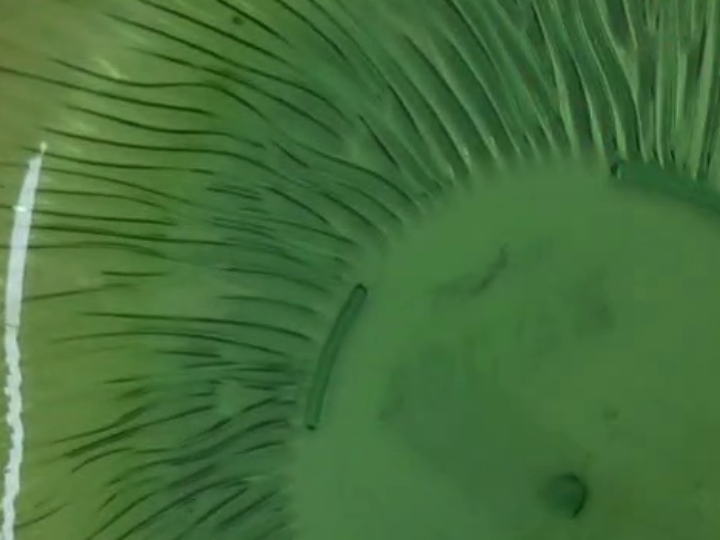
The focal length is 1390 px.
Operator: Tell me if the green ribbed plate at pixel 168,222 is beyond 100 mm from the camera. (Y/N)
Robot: Y
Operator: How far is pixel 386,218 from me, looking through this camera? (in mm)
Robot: 243 mm
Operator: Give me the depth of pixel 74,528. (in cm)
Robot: 25.9 cm
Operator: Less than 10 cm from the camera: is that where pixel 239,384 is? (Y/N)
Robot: N
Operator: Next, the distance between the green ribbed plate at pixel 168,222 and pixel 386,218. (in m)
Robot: 0.044 m
